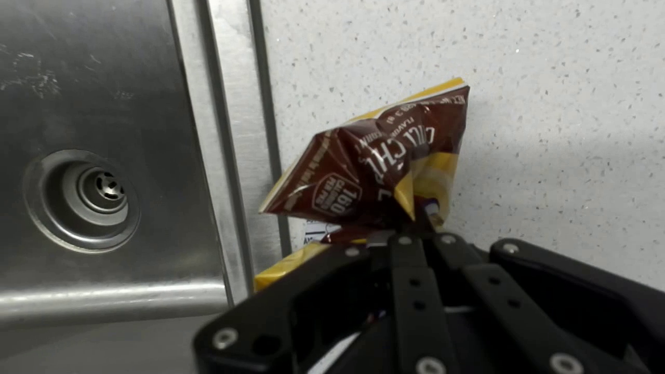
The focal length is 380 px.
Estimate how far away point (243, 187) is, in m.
0.251
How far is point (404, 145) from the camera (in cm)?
15.1
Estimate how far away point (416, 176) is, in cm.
16.0
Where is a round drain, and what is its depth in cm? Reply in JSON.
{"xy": [81, 203], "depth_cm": 42.4}
